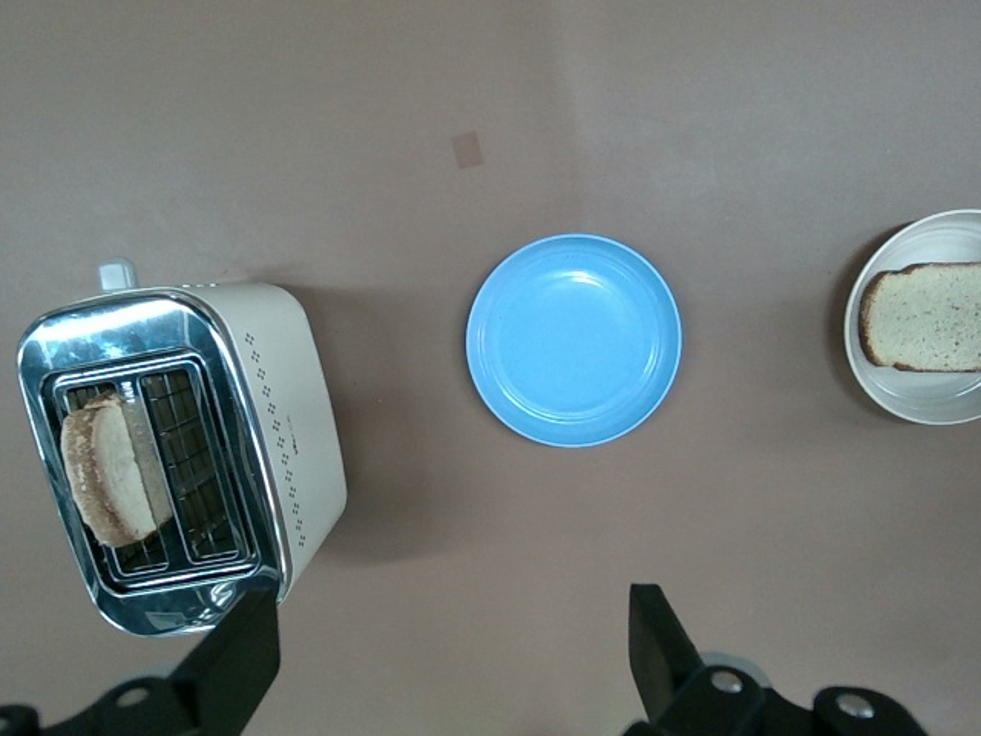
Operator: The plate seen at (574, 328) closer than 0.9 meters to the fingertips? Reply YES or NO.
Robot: YES
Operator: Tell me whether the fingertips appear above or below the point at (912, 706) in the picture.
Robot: above
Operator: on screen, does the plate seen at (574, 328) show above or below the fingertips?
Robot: above
